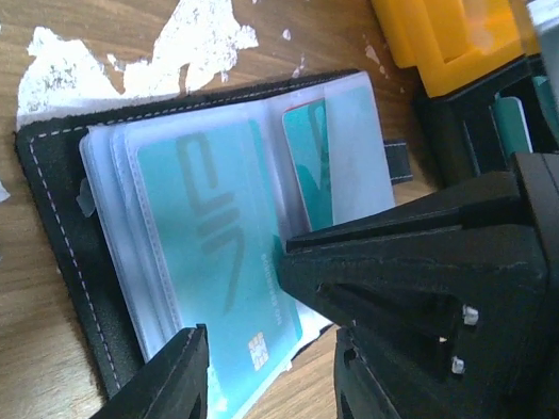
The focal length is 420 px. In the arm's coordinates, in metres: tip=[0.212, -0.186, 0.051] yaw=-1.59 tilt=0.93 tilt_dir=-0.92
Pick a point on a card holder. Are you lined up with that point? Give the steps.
Card holder: at (54, 209)
Where the gripper would land if it went straight down: (189, 331)
Error right in the picture ≈ -0.033 m
Error up in the picture ≈ 0.033 m
Picture right, in the arm's axes = (cos(yaw), sin(yaw)) = (cos(-1.59), sin(-1.59)) = (-0.019, -1.000)
Picture up, in the arm's axes = (-sin(yaw), cos(yaw)) = (1.000, -0.019)
Move = error right * picture right + error up * picture up = -0.033 * (-0.019, -1.000) + 0.033 * (1.000, -0.019) = (0.034, 0.032) m
Goal = tip + move = (0.212, -0.186) + (0.034, 0.032) = (0.246, -0.154) m
Distance to move = sqrt(0.034^2 + 0.032^2) = 0.047 m
Lined up (within 0.02 m)? 0.047 >= 0.02, so no
